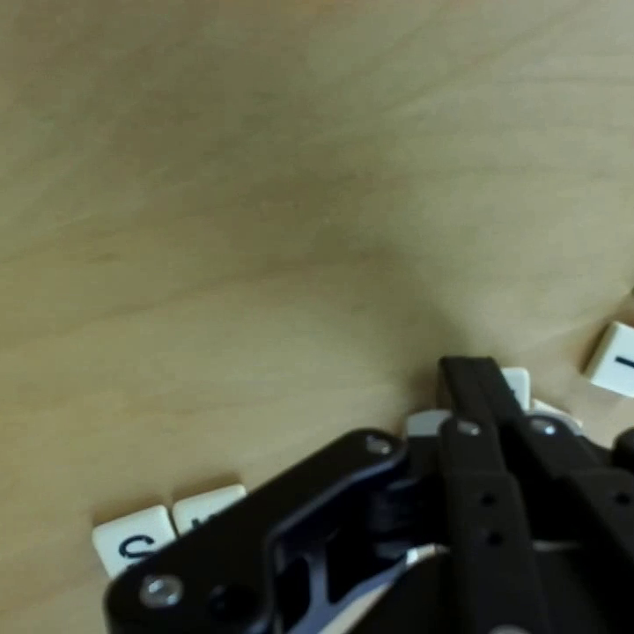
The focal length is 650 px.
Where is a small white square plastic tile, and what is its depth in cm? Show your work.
Pixel: (134, 535)
Opposite edges: (99, 555), (170, 521)
Span in pixels = √((170 - 99)² + (555 - 521)²) = 79 px
Actual span ≈ 1.9 cm
Depth = focal length × actual span / span in pixels = 650 × 1.9 / 79 = 15.6 cm
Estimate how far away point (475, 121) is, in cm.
15.1
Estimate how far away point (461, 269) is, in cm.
16.3
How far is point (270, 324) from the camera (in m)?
0.155
